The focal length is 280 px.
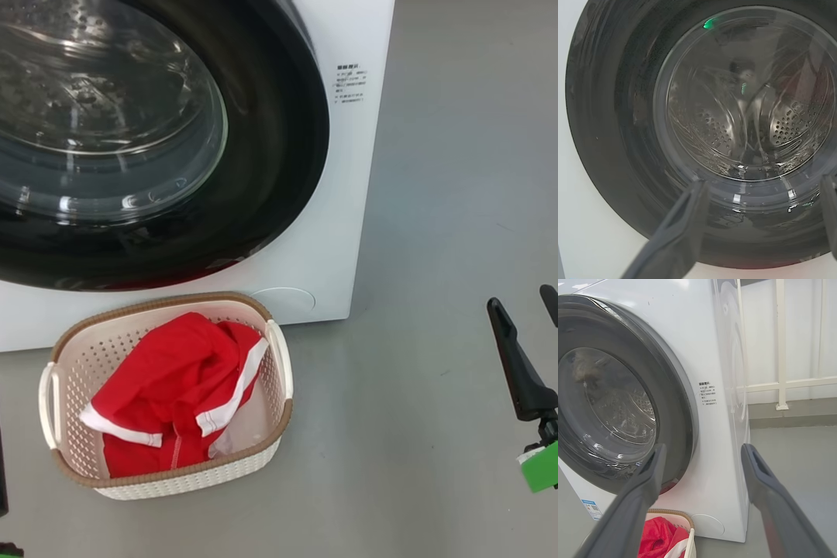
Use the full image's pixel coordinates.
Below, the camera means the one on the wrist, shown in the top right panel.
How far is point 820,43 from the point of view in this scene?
0.319 meters

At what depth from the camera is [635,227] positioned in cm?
43.1

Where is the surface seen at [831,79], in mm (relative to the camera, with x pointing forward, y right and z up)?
(339, 177, 82)

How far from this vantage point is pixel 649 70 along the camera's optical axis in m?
0.367

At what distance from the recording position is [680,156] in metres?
0.432

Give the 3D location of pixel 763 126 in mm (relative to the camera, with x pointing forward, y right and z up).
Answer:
(402, 96, 20)

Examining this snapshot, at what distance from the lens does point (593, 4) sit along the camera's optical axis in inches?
12.58

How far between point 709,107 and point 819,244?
0.867 feet

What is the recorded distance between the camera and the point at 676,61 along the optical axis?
0.368 meters

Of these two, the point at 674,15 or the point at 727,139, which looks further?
the point at 727,139

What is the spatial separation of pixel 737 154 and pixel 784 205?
11.0 centimetres

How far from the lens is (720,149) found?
0.427 m

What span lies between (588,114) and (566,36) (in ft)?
0.308

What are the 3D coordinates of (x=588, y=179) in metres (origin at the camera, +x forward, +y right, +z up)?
(0.440, -0.149, -0.056)

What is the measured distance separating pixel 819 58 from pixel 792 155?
0.155 m

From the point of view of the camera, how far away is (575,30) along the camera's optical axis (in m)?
0.333

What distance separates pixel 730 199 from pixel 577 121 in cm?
23.5

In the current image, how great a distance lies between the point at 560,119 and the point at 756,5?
0.949 feet

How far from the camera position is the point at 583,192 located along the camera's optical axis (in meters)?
0.450

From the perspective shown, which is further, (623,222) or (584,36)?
(623,222)
